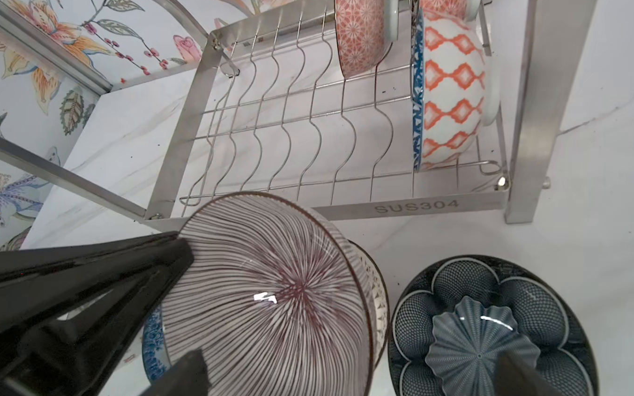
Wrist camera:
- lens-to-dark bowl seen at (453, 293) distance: 0.226 m
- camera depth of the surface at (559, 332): 0.178 m
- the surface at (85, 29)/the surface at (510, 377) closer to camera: The surface at (510, 377)
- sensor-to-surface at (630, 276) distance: 0.204 m
